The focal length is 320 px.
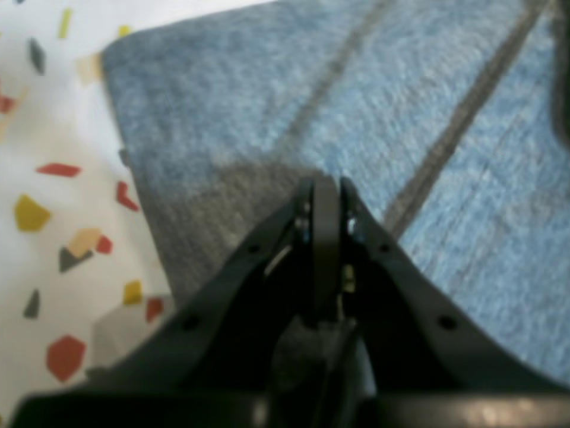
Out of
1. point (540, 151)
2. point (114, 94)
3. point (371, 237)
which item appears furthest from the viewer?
point (114, 94)

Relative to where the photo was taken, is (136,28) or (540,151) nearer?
(540,151)

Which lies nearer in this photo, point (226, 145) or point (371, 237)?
point (371, 237)

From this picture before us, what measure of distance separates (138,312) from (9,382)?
5.0 centimetres

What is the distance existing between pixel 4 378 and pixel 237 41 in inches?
5.76

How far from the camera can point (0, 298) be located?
12.2cm

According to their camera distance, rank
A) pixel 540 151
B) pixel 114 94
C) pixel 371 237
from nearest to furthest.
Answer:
pixel 371 237, pixel 540 151, pixel 114 94

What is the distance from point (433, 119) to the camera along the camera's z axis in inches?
4.74

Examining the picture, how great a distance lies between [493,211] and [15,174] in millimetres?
172

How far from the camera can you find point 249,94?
0.13 metres

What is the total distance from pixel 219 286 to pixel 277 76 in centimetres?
8.9

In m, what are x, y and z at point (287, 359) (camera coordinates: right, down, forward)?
(0.001, 0.048, 0.106)

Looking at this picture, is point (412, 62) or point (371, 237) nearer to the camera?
point (371, 237)

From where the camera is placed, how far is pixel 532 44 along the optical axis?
12.0 cm

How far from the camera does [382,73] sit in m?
0.12

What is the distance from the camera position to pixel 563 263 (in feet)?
0.34

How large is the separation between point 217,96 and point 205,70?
0.038ft

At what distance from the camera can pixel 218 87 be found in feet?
0.42

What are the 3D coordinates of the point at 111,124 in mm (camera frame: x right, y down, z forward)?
(-65, -34, 130)

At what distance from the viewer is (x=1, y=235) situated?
0.12m

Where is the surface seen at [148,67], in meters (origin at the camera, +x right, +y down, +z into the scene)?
(-0.052, -0.057, 0.132)

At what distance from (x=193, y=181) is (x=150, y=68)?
5.1cm

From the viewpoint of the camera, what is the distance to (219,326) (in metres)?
0.06
